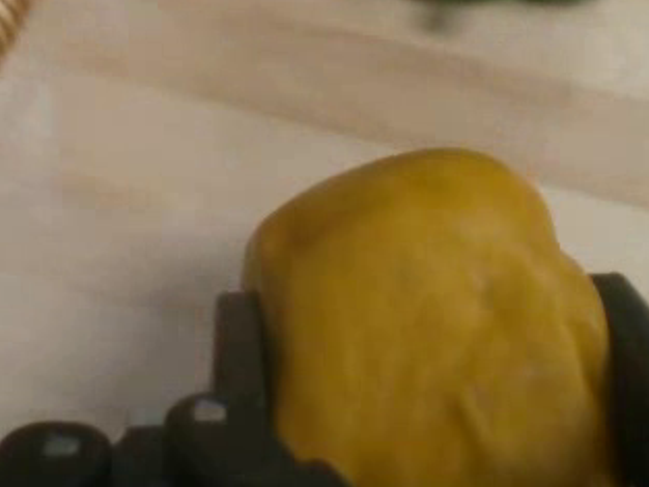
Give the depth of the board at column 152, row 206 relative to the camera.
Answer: I'd estimate 0.266 m.
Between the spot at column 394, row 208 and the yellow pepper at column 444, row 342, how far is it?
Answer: About 0.022 m.
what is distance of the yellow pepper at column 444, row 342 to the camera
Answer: About 0.166 m.
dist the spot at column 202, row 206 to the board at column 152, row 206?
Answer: Looks like 0.011 m.
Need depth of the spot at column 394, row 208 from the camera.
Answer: Estimated at 0.177 m.
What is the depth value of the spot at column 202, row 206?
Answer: It's 0.266 m away.
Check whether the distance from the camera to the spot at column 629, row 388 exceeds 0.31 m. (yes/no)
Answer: no
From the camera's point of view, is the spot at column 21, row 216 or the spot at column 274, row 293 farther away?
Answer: The spot at column 21, row 216 is more distant.
